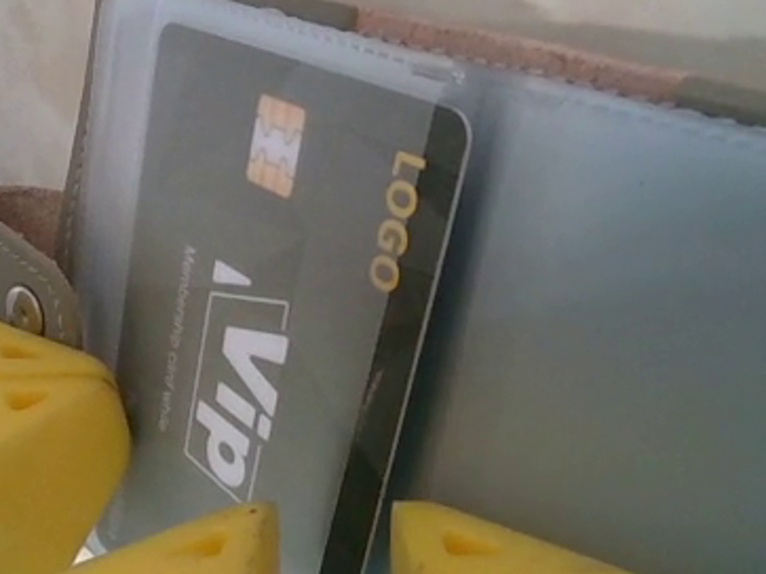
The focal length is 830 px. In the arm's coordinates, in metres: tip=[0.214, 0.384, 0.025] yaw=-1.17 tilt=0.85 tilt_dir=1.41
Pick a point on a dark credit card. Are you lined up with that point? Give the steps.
Dark credit card: pixel (296, 182)
Spot straight below the gripper: (360, 532)
Error right in the image ≈ -0.009 m
Error up in the image ≈ 0.040 m
Image right, in the arm's axes = (cos(yaw), sin(yaw)) = (cos(-1.17), sin(-1.17)) = (0.390, -0.921)
Image up, in the arm's axes = (-sin(yaw), cos(yaw)) = (0.921, 0.390)
Move = error right × image right + error up × image up = -0.009 × (0.390, -0.921) + 0.040 × (0.921, 0.390) = (0.033, 0.024) m
Target = tip + move = (0.214, 0.384) + (0.033, 0.024) = (0.247, 0.408) m
Distance to move = √(0.033² + 0.024²) = 0.041 m
Lined up (within 0.02 m)? 0.041 ≥ 0.02, so no
